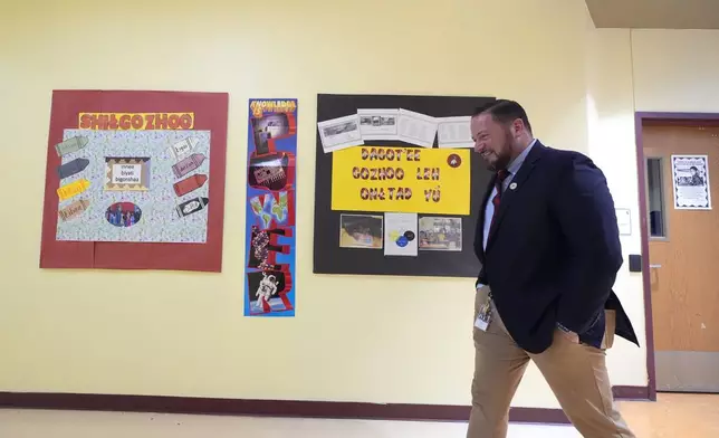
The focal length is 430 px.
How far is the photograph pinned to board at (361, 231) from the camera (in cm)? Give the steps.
Endpoints: (339, 231), (383, 231)
Real span ≈ 26.1 cm
Span in the image = 383 - 339 = 44 px
Depth = focal length * real span / span in the image = 430 * 26.1 / 44 = 255.1 cm
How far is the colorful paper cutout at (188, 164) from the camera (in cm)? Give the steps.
Endpoints: (173, 172), (204, 155)
Real span ≈ 21.9 cm
Span in the image = sqrt((204 - 173)^2 + (172 - 155)^2) = 35 px
Depth = focal length * real span / span in the image = 430 * 21.9 / 35 = 269.1 cm
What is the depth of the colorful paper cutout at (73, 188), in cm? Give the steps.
Endpoints: (57, 195), (89, 182)
Real span ≈ 21.2 cm
Span in the image = sqrt((89 - 57)^2 + (195 - 182)^2) = 35 px
Depth = focal length * real span / span in the image = 430 * 21.2 / 35 = 260.5 cm
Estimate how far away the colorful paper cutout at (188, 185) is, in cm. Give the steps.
Endpoints: (174, 191), (206, 177)
Real span ≈ 21.7 cm
Span in the image = sqrt((206 - 174)^2 + (191 - 177)^2) = 35 px
Depth = focal length * real span / span in the image = 430 * 21.7 / 35 = 266.6 cm
